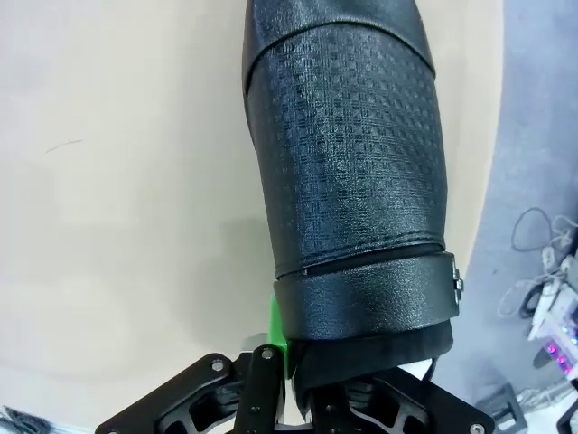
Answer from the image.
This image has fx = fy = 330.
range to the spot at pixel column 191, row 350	23 centimetres.
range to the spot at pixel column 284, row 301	10 centimetres.
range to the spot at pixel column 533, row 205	124 centimetres.
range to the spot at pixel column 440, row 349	9 centimetres.
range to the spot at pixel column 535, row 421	211 centimetres.
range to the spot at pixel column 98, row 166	16 centimetres.
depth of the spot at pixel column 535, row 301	154 centimetres.
